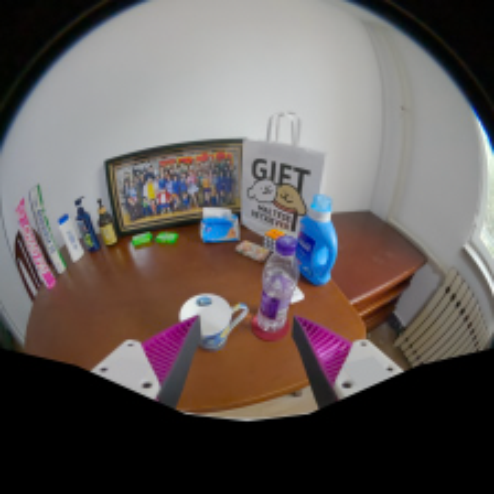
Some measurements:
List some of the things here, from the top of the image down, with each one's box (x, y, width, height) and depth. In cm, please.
1. white gift bag: [240, 112, 84, 124]; 59.8 cm
2. framed group photo: [106, 139, 137, 97]; 70.4 cm
3. blue detergent bottle: [296, 194, 41, 90]; 48.8 cm
4. dark pump bottle: [97, 198, 20, 47]; 60.5 cm
5. blue tissue pack: [201, 214, 39, 29]; 68.8 cm
6. green small packet: [154, 232, 25, 11]; 67.8 cm
7. green small packet: [132, 232, 20, 15]; 66.9 cm
8. clear plastic bottle: [256, 236, 44, 97]; 30.2 cm
9. snack packet: [236, 240, 35, 22]; 63.7 cm
10. white mug: [179, 293, 70, 58]; 30.8 cm
11. red round coaster: [251, 315, 40, 27]; 38.8 cm

